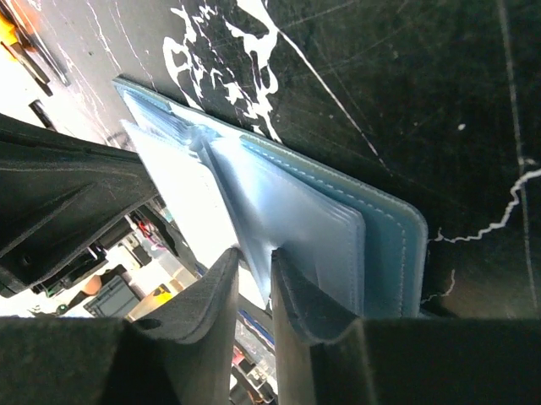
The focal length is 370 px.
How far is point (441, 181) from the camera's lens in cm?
6.8

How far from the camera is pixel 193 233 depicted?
0.194 metres

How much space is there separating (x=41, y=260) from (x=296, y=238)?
0.123m

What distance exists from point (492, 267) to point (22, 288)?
17.3 cm

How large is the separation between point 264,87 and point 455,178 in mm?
48

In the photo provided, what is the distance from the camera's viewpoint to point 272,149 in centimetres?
10.1

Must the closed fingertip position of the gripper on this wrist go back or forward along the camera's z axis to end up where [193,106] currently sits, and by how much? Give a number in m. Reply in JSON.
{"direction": "back", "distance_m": 0.022}

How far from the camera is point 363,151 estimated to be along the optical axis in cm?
7.8

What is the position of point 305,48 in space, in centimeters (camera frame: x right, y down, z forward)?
(0.7, -3.0, 7.1)

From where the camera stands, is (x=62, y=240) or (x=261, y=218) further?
(x=62, y=240)

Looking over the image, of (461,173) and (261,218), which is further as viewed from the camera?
(261,218)

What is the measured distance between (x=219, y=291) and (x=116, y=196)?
0.329ft

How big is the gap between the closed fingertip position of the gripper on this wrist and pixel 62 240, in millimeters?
93

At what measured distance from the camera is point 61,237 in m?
0.167

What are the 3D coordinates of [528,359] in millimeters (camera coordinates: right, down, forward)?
(22, 13, 31)

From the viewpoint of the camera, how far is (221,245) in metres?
0.172

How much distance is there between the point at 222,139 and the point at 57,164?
0.248 ft

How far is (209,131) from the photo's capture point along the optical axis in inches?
4.73

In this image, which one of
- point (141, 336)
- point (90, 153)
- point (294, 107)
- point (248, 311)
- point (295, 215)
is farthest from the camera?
point (248, 311)

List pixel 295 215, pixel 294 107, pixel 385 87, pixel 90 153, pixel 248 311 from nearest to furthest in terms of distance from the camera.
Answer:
pixel 385 87 → pixel 294 107 → pixel 295 215 → pixel 90 153 → pixel 248 311

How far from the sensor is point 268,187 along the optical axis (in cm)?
11.0

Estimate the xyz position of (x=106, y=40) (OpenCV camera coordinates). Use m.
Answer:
(-0.068, -0.067, 0.149)

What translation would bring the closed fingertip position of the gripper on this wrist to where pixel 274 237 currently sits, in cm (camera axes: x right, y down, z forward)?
(0.8, -0.8, -2.2)

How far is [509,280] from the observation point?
0.071 metres

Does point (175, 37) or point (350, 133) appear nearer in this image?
point (350, 133)

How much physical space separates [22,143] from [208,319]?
4.81 inches

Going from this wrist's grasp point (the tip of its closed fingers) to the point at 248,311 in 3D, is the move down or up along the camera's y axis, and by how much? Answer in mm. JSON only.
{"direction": "down", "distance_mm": 88}
